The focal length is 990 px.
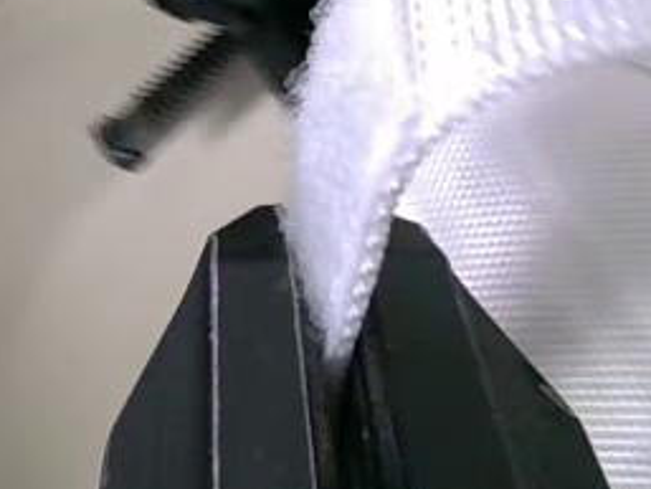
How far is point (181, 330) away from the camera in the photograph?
0.074 m

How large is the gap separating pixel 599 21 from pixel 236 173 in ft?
0.612

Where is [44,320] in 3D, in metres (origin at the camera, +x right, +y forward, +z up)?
(-0.079, 0.274, -0.022)

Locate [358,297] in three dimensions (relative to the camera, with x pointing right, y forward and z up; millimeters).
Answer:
(2, 75, -4)

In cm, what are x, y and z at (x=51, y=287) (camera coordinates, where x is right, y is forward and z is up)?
(-7.8, 27.5, -1.2)

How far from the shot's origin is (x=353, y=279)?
0.074 metres

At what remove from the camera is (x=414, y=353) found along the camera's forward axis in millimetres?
72

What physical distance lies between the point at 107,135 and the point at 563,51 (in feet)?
0.542

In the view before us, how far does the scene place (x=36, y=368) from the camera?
0.271 metres

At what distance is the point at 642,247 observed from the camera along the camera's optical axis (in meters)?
0.125

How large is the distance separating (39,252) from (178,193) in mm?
51

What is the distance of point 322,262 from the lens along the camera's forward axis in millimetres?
76

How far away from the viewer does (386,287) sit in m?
0.077

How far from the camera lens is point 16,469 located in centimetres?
26.6

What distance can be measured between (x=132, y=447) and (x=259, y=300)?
0.015 metres

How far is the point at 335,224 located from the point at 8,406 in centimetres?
22.2

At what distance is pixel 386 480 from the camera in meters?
0.066
